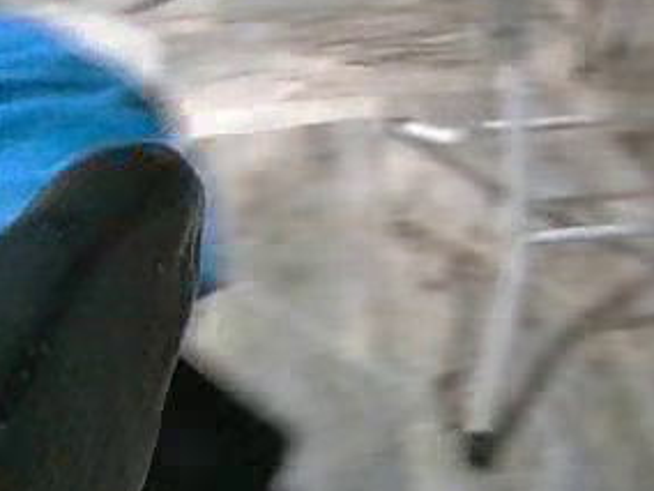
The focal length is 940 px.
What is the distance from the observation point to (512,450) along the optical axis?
1015mm

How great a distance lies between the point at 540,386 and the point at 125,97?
29.19 inches

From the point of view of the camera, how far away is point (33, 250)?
76 mm

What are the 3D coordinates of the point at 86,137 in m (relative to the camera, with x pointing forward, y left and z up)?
(0.426, 0.105, 0.048)

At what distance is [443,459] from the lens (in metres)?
1.016

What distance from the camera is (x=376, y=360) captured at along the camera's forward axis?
1.120 metres

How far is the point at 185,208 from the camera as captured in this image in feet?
0.319

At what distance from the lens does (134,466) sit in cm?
9.0

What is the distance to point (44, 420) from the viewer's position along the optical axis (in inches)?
2.69

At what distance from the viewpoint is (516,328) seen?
3.692ft

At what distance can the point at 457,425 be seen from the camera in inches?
41.13

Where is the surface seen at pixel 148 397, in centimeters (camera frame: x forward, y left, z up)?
(9.1, 1.6, -1.4)

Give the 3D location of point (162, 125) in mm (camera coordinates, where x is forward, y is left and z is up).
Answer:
(449, 76, 57)
